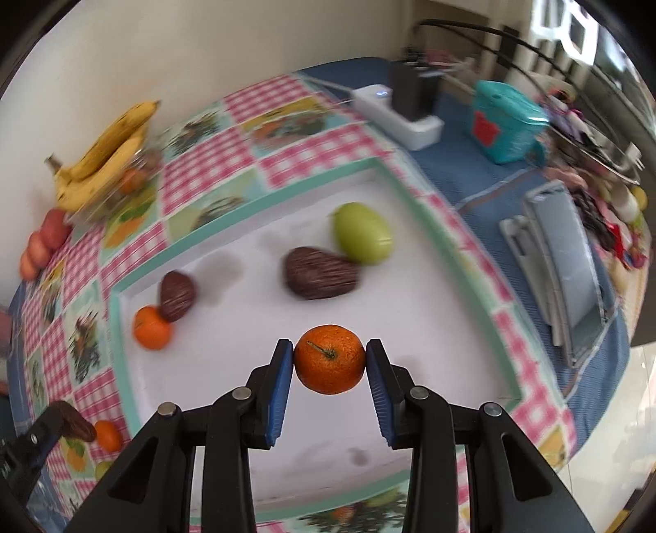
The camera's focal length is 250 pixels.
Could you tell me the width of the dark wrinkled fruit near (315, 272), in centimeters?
Around 3.3 cm
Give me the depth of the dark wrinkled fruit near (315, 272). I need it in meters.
Around 0.162 m
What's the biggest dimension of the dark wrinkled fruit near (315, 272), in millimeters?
Around 50 mm
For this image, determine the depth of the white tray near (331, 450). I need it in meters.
Around 0.146 m
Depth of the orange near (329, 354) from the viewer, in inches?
Around 4.1 in
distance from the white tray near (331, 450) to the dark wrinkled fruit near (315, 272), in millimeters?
Around 124 mm
